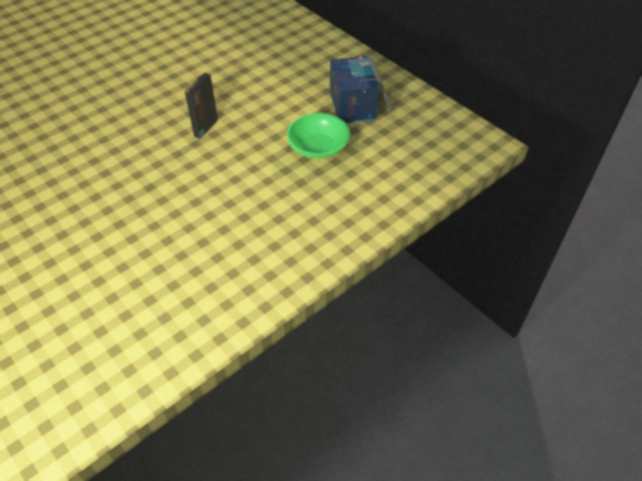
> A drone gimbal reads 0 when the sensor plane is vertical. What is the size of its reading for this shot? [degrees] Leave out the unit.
51
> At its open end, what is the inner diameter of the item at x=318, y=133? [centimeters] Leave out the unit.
8.3
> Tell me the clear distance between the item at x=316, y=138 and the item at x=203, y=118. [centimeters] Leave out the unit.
11.7
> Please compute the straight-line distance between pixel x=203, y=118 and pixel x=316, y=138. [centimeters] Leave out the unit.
16.8
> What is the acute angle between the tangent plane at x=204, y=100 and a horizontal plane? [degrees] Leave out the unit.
90
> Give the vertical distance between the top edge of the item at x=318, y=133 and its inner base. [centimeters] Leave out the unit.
2.1
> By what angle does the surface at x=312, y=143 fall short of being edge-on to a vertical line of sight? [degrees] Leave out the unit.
90
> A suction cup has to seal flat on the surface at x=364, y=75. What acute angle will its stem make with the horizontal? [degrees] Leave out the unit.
90
